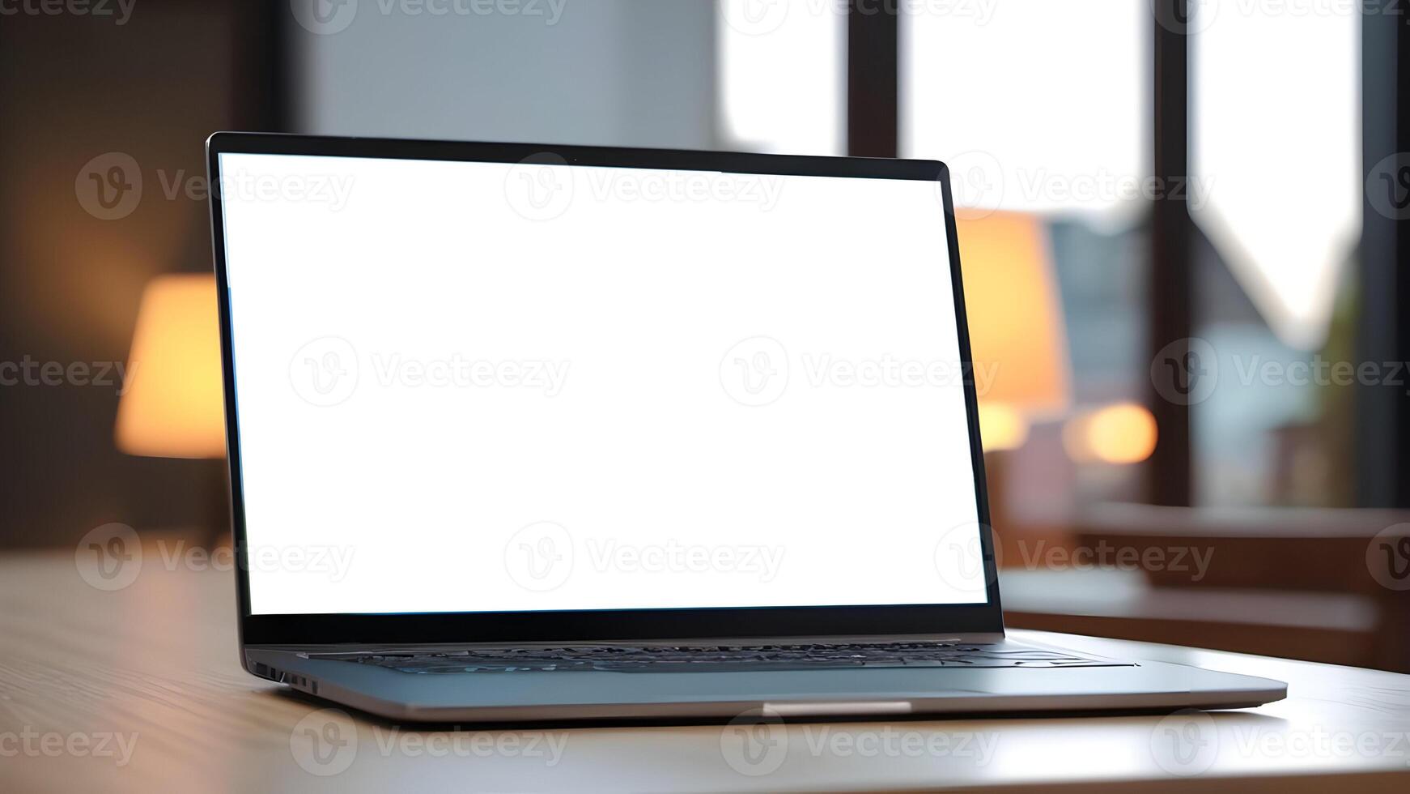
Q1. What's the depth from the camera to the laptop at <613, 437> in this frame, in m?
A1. Somewhere near 0.825 meters.

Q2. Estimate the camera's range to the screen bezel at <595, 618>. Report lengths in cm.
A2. Roughly 79.6 centimeters from the viewpoint.

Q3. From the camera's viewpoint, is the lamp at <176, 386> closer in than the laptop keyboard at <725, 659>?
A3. Nope

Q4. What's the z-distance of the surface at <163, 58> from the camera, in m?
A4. That's 2.621 meters.

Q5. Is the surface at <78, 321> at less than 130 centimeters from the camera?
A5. Nope

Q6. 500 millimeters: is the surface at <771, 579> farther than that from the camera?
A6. Yep

